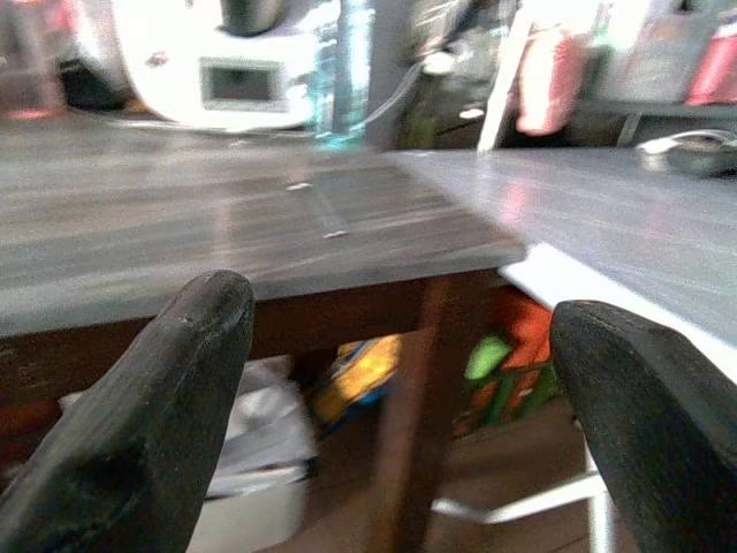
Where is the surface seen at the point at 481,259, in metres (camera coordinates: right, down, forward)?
(0.091, -0.013, 0.385)

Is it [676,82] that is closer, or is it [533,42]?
[533,42]

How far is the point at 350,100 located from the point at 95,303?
17.89 inches

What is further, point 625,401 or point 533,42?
point 533,42

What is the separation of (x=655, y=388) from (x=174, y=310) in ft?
0.254

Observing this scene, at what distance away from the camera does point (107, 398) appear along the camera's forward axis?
6.0 centimetres

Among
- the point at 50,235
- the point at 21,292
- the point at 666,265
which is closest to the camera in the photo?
the point at 21,292

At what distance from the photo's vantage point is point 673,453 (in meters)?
0.065

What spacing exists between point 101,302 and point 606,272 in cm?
35.4

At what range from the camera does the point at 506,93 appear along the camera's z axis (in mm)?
716

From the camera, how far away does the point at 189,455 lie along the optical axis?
0.069 m

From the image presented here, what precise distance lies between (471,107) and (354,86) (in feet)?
0.762

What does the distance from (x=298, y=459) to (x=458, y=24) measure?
0.789 meters

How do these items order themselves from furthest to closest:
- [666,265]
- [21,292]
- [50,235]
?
1. [666,265]
2. [50,235]
3. [21,292]

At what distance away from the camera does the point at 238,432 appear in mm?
766

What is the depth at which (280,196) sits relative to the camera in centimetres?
44.7

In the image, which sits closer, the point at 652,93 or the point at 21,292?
the point at 21,292

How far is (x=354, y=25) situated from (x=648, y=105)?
589mm

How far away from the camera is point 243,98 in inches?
24.99

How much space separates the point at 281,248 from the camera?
1.149 ft

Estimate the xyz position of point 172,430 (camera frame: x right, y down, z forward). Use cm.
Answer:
(-2.7, 2.1, 6.3)

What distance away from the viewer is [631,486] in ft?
0.240

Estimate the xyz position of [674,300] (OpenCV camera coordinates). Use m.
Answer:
(0.216, 0.018, 0.330)
